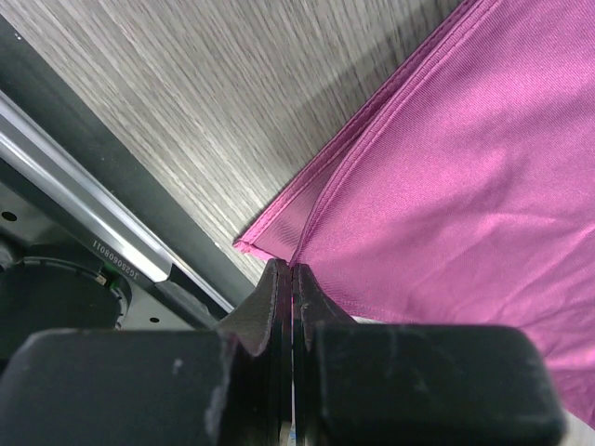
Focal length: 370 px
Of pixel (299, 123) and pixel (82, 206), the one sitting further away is pixel (82, 206).
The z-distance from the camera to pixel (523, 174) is 18.3 cm.
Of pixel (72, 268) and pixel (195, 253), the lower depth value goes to pixel (72, 268).
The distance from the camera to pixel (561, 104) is 15.8 cm.
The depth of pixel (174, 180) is 16.9 cm.
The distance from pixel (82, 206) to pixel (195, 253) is 6.5 cm.
